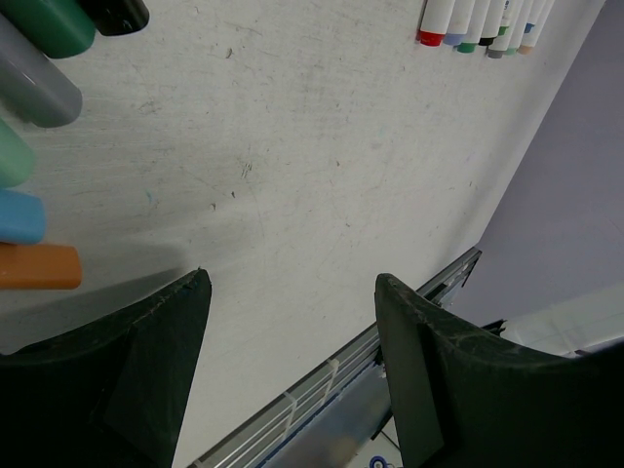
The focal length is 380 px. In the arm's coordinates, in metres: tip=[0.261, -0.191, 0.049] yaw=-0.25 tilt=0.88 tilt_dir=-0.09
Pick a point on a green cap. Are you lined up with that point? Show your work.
Green cap: pixel (466, 48)
Going straight down, the gripper lands at: (229, 239)
Offset right in the image ≈ 0.190 m
Offset up in the image ≈ 0.037 m
Image right, in the arm's axes = (cos(yaw), sin(yaw)) = (cos(-0.25), sin(-0.25)) = (0.969, -0.247)
Image up, in the arm's axes = (-sin(yaw), cos(yaw)) = (0.247, 0.969)
Move = offset right × image right + offset up × image up = 0.190 × (0.969, -0.247) + 0.037 × (0.247, 0.969) = (0.193, -0.011) m
Goal = tip + move = (0.261, -0.191) + (0.193, -0.011) = (0.454, -0.202) m
Length of the move = √(0.193² + (-0.011)²) = 0.193 m
Lined up (within 0.02 m)? 0.193 ≥ 0.02, so no
